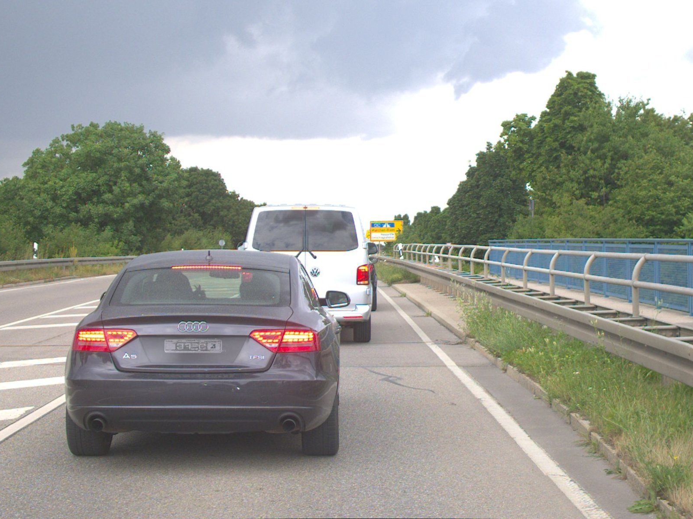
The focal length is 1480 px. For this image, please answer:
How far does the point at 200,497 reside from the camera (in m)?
8.65

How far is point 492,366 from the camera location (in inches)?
678

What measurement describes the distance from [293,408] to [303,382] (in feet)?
0.55

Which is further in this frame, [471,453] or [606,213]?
[606,213]

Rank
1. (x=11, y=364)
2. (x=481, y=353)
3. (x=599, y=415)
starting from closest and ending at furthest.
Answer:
1. (x=599, y=415)
2. (x=11, y=364)
3. (x=481, y=353)

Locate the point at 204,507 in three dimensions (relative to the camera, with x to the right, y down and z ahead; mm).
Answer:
(-794, 1380, 8312)

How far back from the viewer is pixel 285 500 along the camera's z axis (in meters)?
8.46

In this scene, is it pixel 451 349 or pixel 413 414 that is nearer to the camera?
pixel 413 414

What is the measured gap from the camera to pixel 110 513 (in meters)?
8.26

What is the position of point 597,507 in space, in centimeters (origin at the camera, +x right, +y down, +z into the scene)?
(141, 138, 829)

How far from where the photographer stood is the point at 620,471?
31.4ft

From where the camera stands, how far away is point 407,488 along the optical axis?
8.93 m

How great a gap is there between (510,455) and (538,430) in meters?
1.36

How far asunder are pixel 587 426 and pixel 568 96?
44.8 meters

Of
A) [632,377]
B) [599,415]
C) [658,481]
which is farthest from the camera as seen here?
[632,377]

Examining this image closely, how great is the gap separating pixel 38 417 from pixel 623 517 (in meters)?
5.82

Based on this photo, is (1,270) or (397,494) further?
(1,270)

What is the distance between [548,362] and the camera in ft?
48.4

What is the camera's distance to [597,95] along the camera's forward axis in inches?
2133

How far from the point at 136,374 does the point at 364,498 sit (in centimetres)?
165

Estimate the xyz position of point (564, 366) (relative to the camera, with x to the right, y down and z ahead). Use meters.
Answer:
(2.04, 1.00, 13.86)

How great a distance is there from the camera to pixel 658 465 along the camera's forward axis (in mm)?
8076

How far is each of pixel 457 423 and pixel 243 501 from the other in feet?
12.6
